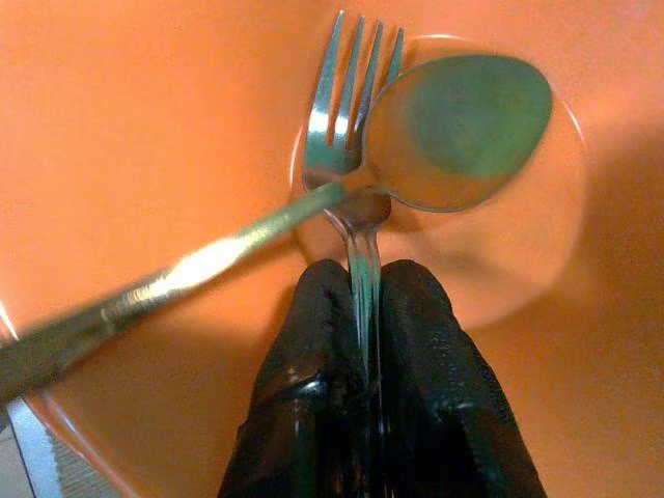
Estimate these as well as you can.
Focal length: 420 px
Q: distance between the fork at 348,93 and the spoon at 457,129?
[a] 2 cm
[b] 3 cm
b
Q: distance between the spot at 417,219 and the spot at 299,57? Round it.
6 cm
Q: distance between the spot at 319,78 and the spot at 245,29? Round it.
2 cm
